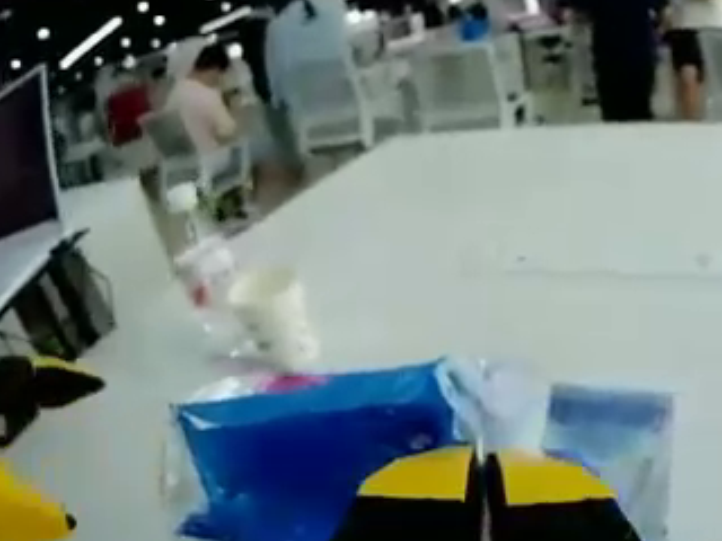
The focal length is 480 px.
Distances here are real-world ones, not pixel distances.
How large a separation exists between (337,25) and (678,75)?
6.668ft

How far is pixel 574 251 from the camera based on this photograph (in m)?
0.474

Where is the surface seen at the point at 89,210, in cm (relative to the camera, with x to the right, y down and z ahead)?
(-111.9, -21.2, 170.6)

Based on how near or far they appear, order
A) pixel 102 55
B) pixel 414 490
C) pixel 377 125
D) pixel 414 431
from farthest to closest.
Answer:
pixel 102 55, pixel 377 125, pixel 414 431, pixel 414 490

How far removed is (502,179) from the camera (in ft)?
2.388

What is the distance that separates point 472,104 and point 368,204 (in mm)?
1683

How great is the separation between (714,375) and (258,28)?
3422 mm

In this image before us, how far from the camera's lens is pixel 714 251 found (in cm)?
38.9

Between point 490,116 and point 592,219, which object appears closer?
point 592,219

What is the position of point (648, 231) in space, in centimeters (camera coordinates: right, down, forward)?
(31.9, -4.2, 46.5)

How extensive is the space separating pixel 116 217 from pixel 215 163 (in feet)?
2.948

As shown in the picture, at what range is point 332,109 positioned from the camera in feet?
8.201

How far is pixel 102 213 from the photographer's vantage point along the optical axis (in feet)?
5.815

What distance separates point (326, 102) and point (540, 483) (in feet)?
8.556

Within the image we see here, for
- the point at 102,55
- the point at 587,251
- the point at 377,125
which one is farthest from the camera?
the point at 102,55

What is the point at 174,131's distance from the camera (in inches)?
98.72

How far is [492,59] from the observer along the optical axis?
1.979m

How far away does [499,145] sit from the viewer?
907 mm

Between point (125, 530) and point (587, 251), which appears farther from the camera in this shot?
point (587, 251)

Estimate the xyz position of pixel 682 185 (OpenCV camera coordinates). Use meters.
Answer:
(0.429, -0.114, 0.534)

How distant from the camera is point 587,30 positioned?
2148 millimetres

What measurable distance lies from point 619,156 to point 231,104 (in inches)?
94.19

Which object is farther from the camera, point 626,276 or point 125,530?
point 626,276
